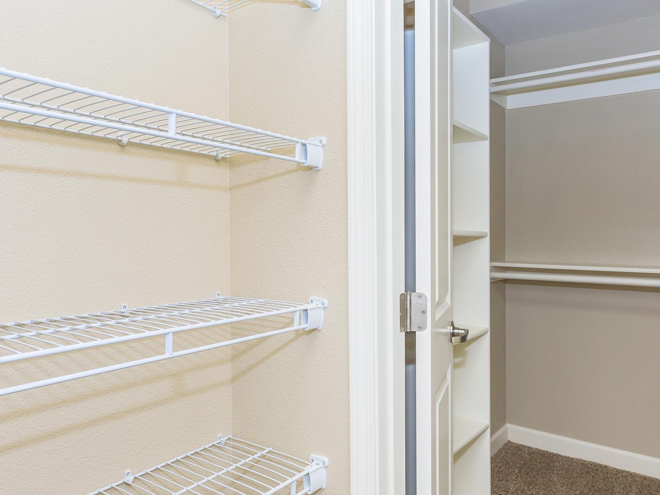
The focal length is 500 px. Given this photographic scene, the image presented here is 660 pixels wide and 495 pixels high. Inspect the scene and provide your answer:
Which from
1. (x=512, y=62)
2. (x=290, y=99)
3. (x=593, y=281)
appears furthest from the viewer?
(x=512, y=62)

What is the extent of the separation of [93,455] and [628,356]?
2390 mm

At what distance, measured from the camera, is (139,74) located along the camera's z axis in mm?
1132

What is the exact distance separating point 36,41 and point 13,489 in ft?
2.65

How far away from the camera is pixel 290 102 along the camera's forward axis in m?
1.17

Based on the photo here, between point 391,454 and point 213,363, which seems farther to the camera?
point 213,363

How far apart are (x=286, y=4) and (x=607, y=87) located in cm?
199

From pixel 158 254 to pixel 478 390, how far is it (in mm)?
1424

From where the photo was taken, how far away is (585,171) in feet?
8.23

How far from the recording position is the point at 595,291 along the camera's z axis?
2.48 meters

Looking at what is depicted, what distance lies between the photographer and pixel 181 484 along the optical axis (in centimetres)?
116

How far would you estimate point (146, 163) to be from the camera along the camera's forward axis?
3.79 ft

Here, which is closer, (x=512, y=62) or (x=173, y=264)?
(x=173, y=264)

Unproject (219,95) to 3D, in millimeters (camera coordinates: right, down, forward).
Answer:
(-269, -382, 1294)

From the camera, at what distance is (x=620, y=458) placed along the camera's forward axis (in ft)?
7.84

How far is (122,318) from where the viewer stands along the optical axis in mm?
1019

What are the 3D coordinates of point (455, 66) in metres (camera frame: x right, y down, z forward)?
(0.53, -0.75, 2.02)

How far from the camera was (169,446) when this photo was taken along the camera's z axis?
1193 mm

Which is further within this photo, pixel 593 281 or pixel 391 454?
pixel 593 281

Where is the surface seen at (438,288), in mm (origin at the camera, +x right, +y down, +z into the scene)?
(287, 108, 1276)

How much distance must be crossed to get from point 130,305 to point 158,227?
0.18m

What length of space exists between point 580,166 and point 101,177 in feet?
7.64

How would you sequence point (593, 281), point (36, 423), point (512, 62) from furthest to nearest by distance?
point (512, 62), point (593, 281), point (36, 423)
